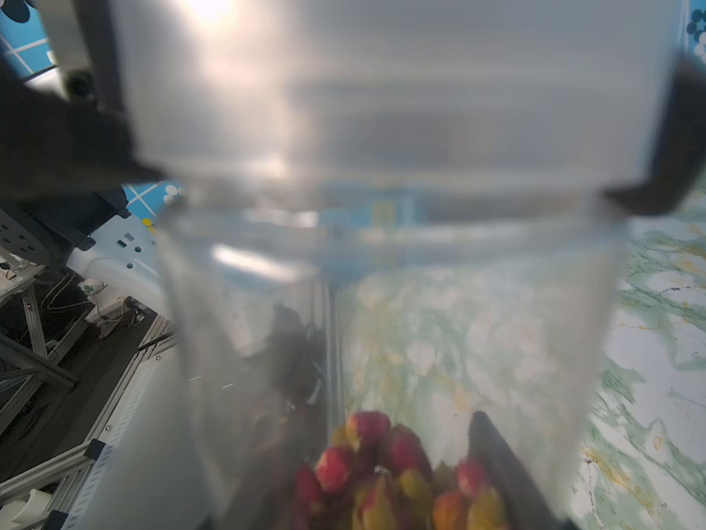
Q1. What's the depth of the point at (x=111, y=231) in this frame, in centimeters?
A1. That's 33.0 cm.

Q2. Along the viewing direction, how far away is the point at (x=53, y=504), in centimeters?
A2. I'd estimate 60.2 cm.

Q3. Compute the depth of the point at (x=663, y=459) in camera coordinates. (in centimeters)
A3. Maybe 26.2 cm.

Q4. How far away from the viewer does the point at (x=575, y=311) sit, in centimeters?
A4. Estimated at 36.5 cm.

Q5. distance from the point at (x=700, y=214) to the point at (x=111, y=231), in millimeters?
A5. 721 mm

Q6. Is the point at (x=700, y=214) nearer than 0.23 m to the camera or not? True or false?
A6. false

